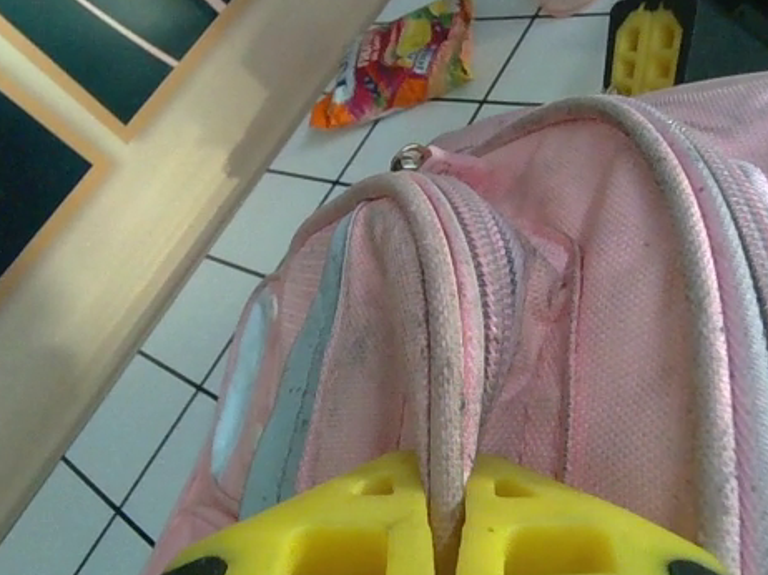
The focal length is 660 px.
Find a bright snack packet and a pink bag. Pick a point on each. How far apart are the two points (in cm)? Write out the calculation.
Bright snack packet: pixel (411, 60), depth: about 55.4 cm
Pink bag: pixel (674, 301), depth: about 9.2 cm
Offset across the image: about 17.3 cm
Depth offset = 55.4 - 9.2 = 46.2 cm
Distance = sqrt(offset across the image^2 + depth offset^2) = sqrt(17.3^2 + 46.2^2) = 49.3 cm
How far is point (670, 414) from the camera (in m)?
0.09
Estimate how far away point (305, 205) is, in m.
0.56
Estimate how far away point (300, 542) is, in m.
0.07
